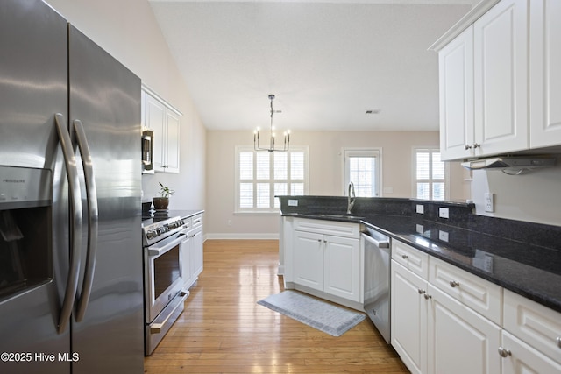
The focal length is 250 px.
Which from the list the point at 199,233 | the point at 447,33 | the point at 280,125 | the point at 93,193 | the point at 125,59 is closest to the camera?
the point at 93,193

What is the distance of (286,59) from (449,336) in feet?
12.9

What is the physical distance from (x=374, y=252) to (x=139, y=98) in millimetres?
2049

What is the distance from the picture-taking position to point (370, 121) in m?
5.73

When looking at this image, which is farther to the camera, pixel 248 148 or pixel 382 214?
pixel 248 148

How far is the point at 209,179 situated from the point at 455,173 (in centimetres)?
602

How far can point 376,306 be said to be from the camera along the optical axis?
6.99 ft

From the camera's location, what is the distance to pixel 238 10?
325 cm

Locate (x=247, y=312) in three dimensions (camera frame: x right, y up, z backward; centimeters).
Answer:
(-34, -128, -255)

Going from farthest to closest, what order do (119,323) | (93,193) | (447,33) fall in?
1. (447,33)
2. (119,323)
3. (93,193)

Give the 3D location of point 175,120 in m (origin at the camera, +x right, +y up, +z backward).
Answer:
(-1.44, 0.92, -3.44)

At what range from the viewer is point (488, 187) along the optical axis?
5.77 feet

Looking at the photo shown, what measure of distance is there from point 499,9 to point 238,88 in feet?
12.7

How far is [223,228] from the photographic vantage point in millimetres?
6043

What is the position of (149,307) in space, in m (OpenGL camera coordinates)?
(-0.98, -0.90, -1.87)

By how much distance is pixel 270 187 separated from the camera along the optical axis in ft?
20.3

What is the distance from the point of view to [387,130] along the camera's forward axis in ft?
20.3

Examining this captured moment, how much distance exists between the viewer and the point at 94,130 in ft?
3.06

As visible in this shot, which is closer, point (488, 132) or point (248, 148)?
point (488, 132)

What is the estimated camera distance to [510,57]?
127cm

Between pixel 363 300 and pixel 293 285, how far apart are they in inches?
36.9

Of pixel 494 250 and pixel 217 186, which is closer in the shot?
pixel 494 250

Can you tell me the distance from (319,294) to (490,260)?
6.44 ft
